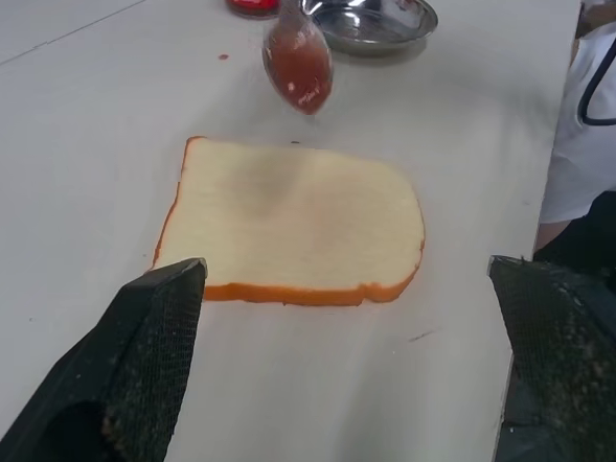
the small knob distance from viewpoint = Not in frame.
estimated depth of the spot at pixel x=384, y=227 = 0.225 m.
the steel plate or the spot at pixel x=154, y=276 in front = The spot at pixel x=154, y=276.
